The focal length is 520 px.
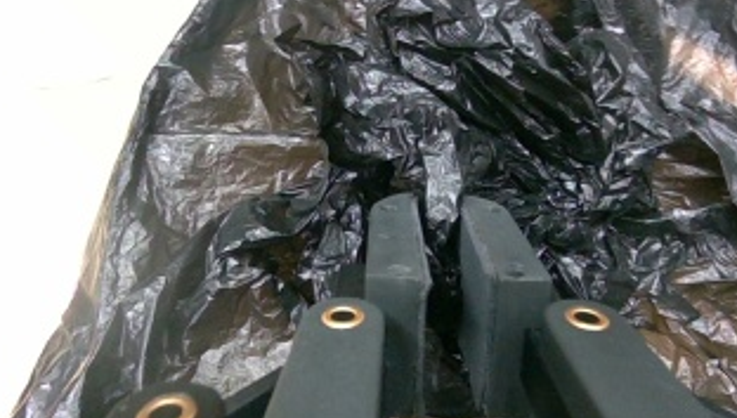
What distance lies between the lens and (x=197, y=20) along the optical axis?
225mm

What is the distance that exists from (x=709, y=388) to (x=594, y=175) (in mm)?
74

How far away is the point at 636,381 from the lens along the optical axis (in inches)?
2.40

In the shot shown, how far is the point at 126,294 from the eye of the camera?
0.17 m

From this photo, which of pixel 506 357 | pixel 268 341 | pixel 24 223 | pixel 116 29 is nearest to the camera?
pixel 506 357

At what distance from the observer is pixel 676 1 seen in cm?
19.4

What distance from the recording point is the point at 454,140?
0.561 feet

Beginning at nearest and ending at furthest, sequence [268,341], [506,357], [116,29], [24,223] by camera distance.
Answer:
[506,357] < [268,341] < [24,223] < [116,29]

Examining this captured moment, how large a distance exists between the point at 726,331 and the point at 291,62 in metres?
0.18

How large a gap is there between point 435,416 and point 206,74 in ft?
0.52

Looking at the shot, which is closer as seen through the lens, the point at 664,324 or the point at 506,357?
the point at 506,357

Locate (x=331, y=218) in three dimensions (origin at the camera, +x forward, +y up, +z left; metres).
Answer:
(0.171, -0.003, 0.012)

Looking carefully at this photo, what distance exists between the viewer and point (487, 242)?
9.4cm

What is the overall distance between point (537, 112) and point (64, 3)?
22.7cm

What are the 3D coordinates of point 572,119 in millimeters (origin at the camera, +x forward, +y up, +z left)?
(176, 31, -72)

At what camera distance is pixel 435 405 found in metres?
0.14

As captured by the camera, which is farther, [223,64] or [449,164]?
[223,64]

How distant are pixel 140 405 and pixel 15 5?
10.44 inches

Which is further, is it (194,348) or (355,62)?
(355,62)

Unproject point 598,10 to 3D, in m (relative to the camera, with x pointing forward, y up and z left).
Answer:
(0.200, 0.079, -0.092)

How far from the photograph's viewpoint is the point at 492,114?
0.18 meters

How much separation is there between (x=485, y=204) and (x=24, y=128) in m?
0.19

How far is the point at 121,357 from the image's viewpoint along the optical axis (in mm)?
146
